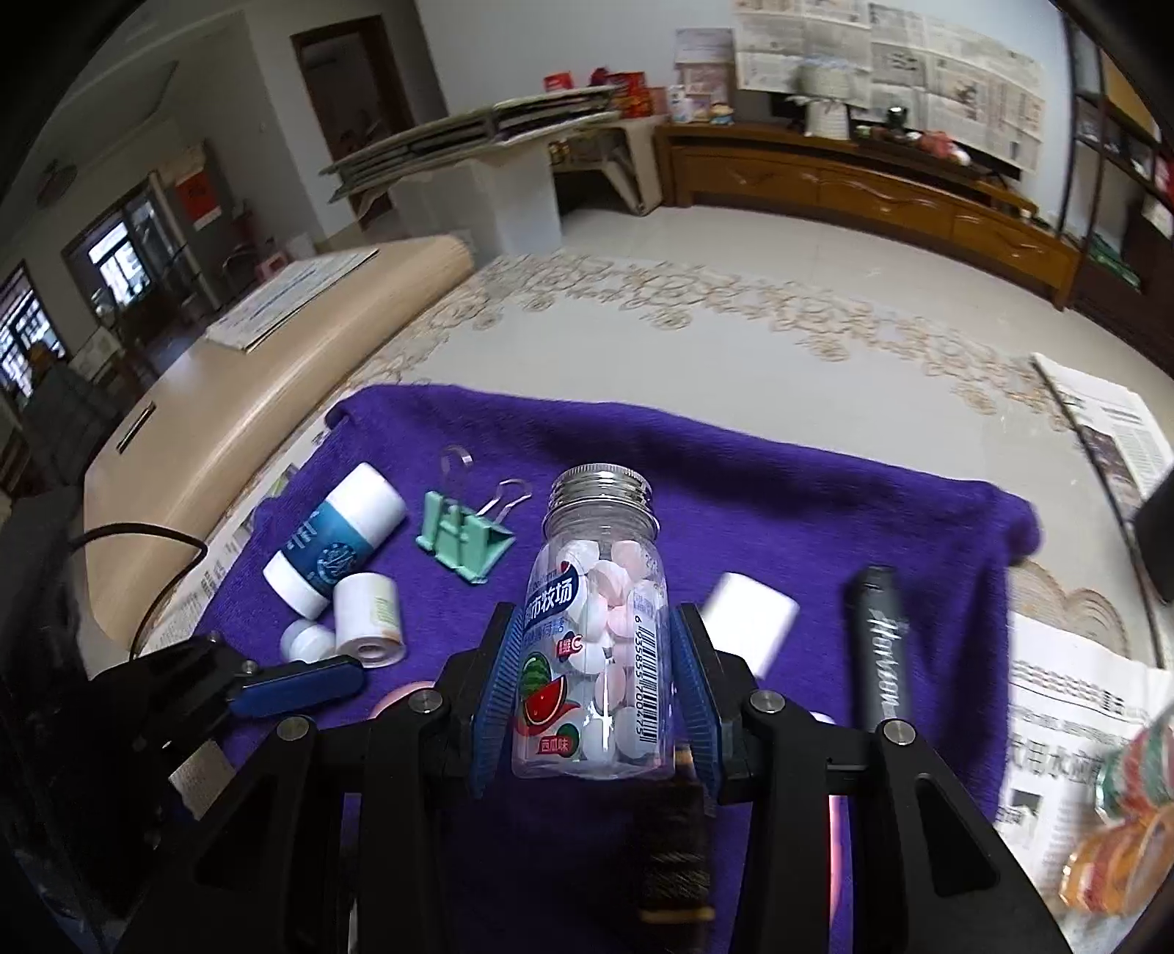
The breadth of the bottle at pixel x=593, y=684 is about 3 centimeters.
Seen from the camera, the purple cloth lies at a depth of 17 centimeters.
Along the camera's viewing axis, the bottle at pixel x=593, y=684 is 8 centimeters out.
